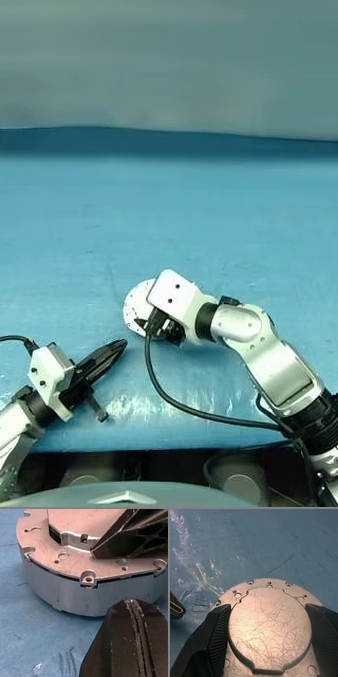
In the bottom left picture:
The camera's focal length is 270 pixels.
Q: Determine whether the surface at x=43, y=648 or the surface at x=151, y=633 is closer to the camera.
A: The surface at x=151, y=633.
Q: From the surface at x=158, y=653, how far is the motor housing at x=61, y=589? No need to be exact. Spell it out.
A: Seven centimetres.
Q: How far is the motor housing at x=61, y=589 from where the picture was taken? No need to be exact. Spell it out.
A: Thirteen centimetres.
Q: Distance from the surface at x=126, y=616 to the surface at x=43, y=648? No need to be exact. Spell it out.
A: Six centimetres.
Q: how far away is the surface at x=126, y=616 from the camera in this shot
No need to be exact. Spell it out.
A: Eight centimetres.
